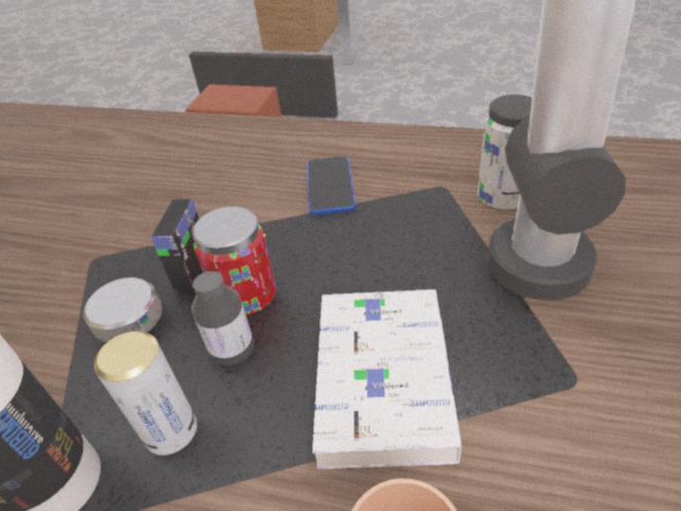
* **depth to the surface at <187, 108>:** 172.9 cm
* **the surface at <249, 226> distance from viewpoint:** 59.6 cm
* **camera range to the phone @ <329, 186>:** 83.5 cm
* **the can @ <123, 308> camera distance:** 63.2 cm
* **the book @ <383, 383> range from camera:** 52.4 cm
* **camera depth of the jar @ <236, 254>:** 58.7 cm
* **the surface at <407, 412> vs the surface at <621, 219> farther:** the surface at <621, 219>
